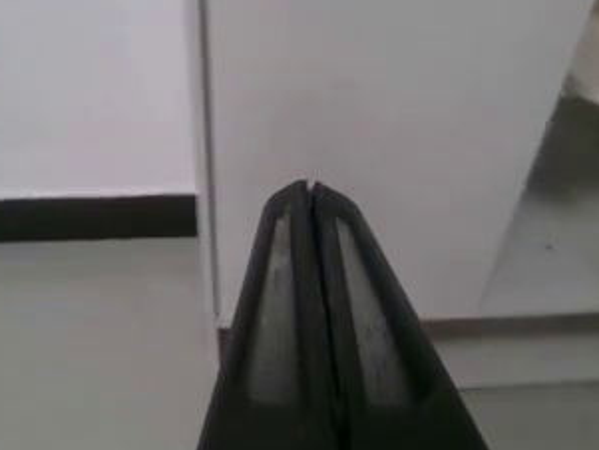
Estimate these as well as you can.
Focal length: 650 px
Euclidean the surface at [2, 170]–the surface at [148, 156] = 15.9 centimetres
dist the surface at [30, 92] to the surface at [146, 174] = 14.8 centimetres
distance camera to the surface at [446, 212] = 48.8 centimetres
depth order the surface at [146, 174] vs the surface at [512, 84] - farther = the surface at [146, 174]
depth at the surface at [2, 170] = 68.8 centimetres
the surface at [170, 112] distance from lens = 67.0 centimetres
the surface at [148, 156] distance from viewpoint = 70.1 centimetres
